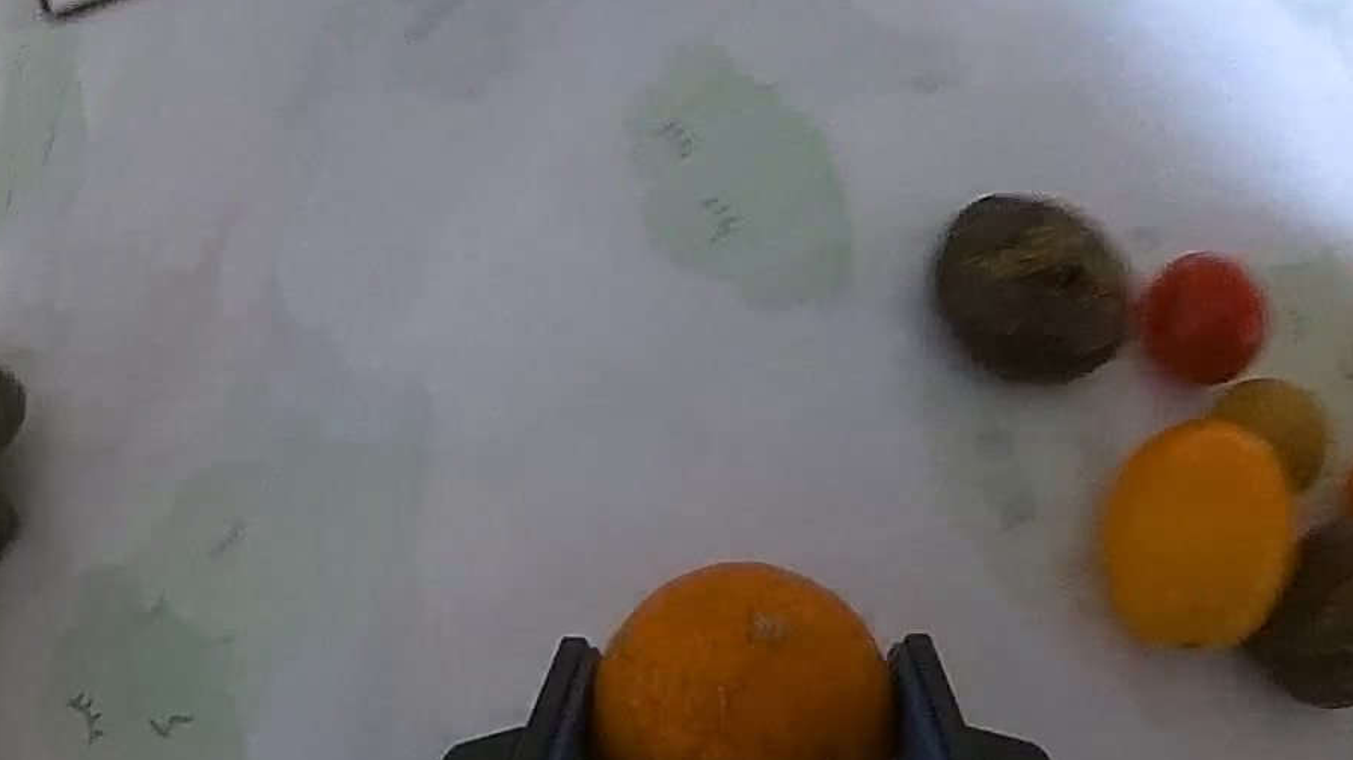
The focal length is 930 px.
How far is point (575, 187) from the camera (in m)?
0.190
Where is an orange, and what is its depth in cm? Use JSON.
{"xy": [741, 692], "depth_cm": 9.8}
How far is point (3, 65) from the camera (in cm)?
18.4
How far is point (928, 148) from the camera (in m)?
0.207
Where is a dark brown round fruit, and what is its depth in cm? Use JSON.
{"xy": [1026, 284], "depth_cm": 17.1}
